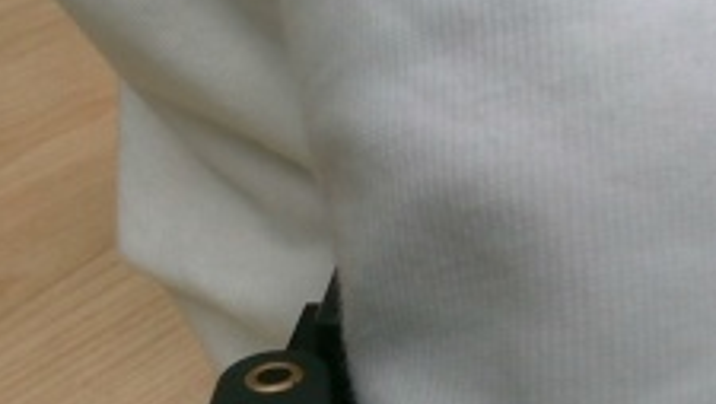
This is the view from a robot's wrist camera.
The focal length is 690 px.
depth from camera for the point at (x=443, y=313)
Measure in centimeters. About 6.0 centimeters from the camera.
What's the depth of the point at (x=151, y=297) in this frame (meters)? Roughly 0.206 meters from the viewpoint.
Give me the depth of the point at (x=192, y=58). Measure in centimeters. It's 10.8 centimeters away.
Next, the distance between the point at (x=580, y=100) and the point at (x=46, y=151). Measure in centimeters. Around 23.2 centimeters.
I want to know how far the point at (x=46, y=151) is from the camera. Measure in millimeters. I'd say 250 millimeters.
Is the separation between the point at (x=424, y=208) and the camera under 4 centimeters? no
